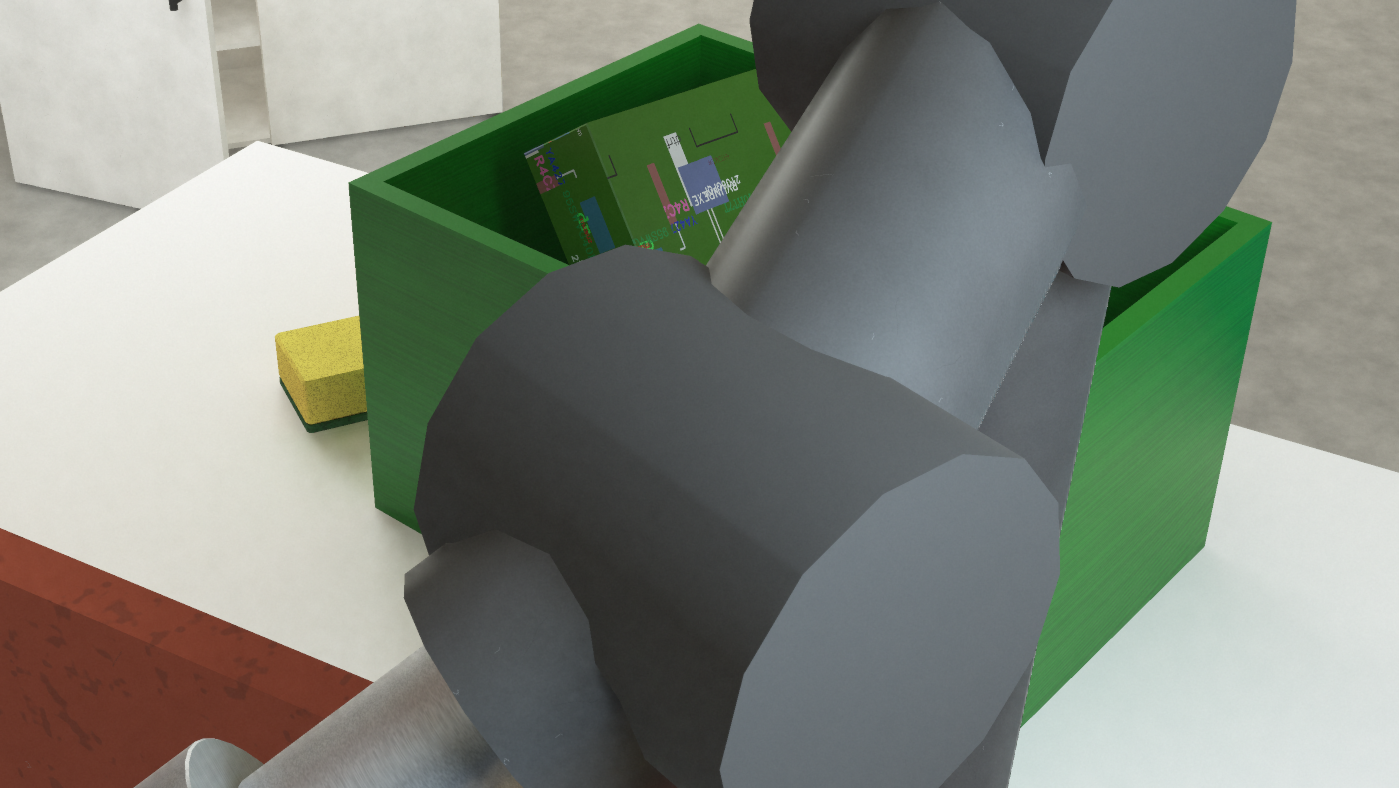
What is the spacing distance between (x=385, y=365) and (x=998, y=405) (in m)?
0.58

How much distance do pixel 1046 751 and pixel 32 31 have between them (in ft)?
7.23

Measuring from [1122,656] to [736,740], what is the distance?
2.345ft

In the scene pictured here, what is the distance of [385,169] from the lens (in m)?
1.08

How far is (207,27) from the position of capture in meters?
2.67

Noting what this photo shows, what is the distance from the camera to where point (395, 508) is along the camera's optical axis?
1177 millimetres

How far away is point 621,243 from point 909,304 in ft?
1.95

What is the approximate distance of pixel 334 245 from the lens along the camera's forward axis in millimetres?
1460

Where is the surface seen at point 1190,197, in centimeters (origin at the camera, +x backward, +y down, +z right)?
(-57.8, -5.8, 14.4)

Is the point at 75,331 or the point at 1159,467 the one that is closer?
the point at 1159,467

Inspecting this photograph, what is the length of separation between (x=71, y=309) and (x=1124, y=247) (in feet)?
3.23

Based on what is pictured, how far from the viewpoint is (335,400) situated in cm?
124.9

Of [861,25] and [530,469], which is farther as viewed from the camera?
[861,25]

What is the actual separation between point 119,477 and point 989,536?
87.0 centimetres

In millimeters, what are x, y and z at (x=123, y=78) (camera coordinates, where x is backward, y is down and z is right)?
(-2773, -444, -812)

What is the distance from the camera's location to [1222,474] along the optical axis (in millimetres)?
1242

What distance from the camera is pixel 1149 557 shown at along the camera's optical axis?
1105 millimetres

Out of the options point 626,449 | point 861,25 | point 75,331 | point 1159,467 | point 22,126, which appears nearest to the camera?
point 626,449

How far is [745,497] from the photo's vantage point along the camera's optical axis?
1.395 ft

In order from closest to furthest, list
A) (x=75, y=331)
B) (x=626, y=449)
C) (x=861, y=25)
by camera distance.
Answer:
(x=626, y=449) < (x=861, y=25) < (x=75, y=331)

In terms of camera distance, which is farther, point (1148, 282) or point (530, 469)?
point (1148, 282)

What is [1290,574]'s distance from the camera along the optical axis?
1.16 metres

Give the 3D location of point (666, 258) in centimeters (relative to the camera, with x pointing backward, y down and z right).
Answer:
(-50.5, -3.5, -0.9)
